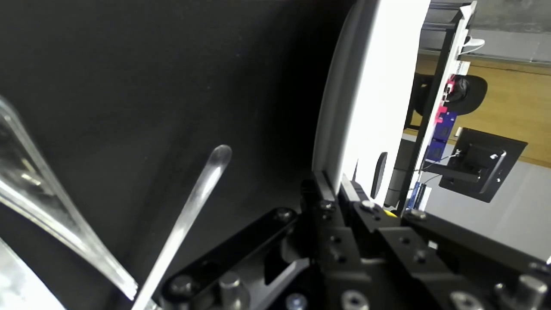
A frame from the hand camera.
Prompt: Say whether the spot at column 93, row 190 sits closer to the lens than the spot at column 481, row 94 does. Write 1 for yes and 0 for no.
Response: 1

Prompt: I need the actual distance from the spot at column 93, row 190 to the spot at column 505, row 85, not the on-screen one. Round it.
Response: about 4.0 meters

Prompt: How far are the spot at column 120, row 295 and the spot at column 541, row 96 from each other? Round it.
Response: about 4.0 meters

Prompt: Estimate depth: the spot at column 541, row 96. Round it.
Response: about 3.0 meters

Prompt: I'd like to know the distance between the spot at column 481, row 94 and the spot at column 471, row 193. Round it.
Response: about 1.1 meters

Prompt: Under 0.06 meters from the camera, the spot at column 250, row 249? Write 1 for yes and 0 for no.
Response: 0

